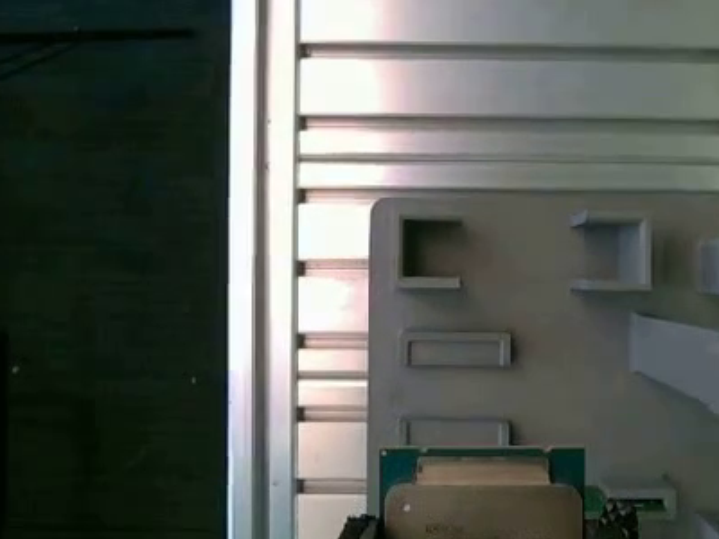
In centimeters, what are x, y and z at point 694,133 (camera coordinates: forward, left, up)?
(37.3, -18.4, 7.5)

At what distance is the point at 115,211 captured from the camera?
1.25 m

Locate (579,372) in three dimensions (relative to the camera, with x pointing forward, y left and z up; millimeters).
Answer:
(373, -118, -56)

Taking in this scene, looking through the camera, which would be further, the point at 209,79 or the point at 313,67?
the point at 209,79

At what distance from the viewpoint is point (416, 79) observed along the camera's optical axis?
0.39 metres

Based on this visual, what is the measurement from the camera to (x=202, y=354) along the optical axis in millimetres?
1234

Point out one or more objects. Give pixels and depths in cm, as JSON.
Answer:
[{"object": "slatted worktop", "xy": [585, 4], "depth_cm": 37.8}, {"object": "grey holder block", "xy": [549, 383], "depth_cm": 37.5}]

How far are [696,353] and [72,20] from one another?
1.26 metres

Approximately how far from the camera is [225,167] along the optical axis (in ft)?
4.04

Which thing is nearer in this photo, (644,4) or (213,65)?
(644,4)

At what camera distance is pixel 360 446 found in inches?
15.39

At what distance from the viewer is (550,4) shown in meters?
0.38

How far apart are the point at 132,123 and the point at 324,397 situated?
3.233 ft

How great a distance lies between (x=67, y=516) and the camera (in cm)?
125.9

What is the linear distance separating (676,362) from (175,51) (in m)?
1.12

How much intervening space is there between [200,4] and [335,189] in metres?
0.97

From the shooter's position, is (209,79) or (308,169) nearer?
(308,169)

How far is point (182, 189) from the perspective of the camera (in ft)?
4.07
